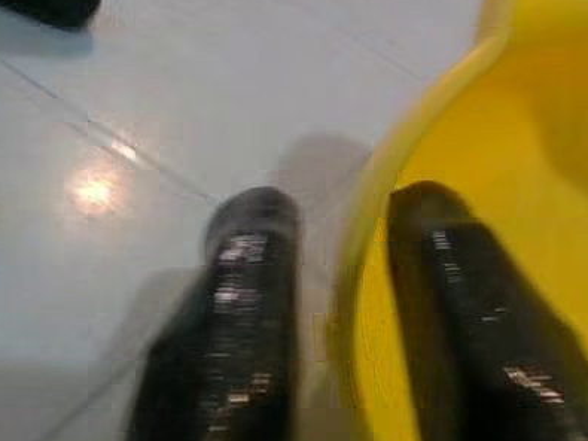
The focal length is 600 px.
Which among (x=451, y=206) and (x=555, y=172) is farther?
(x=555, y=172)

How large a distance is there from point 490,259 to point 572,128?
0.080 meters

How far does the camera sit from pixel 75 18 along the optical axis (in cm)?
16.7

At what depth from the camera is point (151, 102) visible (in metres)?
0.162

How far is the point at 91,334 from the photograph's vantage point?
0.119 metres

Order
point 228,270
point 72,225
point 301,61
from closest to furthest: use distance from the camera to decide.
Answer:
point 228,270 → point 72,225 → point 301,61

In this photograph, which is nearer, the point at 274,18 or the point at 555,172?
the point at 555,172

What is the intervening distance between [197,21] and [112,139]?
0.058m

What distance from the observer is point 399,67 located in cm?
20.8

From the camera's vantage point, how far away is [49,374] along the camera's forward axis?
0.366 ft

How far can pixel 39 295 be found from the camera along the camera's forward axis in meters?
0.120

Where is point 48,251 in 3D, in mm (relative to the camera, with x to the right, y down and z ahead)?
(-50, 6, 127)

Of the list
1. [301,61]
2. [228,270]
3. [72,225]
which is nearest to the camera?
[228,270]

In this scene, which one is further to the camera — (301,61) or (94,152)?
(301,61)

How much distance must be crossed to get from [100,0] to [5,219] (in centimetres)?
7.5

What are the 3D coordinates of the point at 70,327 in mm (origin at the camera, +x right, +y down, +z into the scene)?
(-42, 20, 118)

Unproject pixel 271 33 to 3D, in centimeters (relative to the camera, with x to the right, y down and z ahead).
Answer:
(-0.7, -6.2, 19.8)

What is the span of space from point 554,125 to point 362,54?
0.089 m

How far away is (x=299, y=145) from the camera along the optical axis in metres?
0.169

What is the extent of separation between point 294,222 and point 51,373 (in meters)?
0.055

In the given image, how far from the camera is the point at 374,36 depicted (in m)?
0.219

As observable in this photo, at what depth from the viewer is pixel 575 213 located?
0.461 feet

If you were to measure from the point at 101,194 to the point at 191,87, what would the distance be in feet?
0.150
